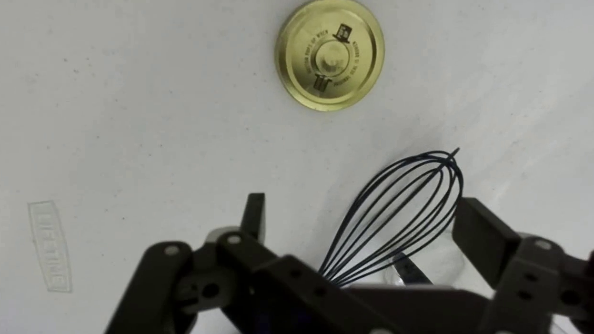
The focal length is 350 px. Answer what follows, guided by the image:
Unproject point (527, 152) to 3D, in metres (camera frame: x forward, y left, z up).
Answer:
(0.276, -0.182, 0.012)

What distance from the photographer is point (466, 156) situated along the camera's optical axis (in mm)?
267

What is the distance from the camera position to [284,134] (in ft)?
0.764

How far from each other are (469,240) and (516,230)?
205 millimetres

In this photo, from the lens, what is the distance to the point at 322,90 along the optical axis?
215 millimetres

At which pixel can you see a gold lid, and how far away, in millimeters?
(329,55), 206 millimeters

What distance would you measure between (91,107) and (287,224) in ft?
0.489

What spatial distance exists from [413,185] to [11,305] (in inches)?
11.95

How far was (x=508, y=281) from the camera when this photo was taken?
3.53 inches

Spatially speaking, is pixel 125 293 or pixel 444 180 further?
pixel 444 180

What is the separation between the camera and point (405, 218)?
281 millimetres

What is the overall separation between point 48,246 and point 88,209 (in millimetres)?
39

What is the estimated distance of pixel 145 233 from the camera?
0.800 feet

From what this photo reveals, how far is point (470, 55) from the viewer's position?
0.235m

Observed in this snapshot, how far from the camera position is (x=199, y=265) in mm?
110

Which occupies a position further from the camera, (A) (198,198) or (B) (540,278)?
(A) (198,198)

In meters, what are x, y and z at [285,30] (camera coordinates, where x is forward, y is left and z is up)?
(0.199, 0.007, 0.078)

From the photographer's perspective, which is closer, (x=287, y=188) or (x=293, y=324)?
(x=293, y=324)
